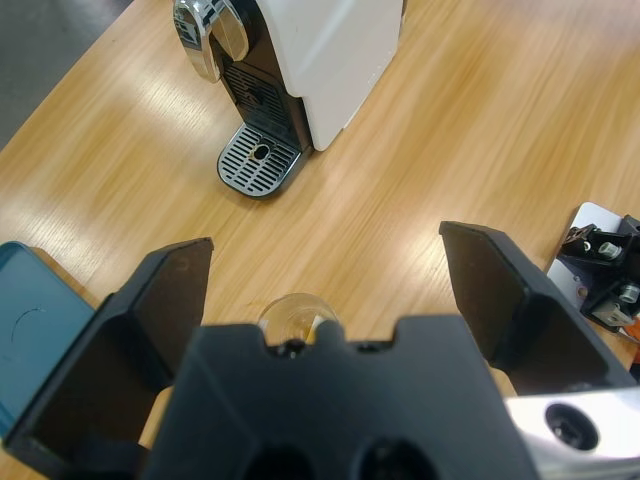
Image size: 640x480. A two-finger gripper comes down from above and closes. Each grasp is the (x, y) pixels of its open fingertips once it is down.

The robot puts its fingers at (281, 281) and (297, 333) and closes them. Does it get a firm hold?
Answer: Yes

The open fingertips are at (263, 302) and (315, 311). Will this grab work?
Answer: No

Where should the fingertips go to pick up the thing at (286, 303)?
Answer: [[292, 286], [301, 319]]

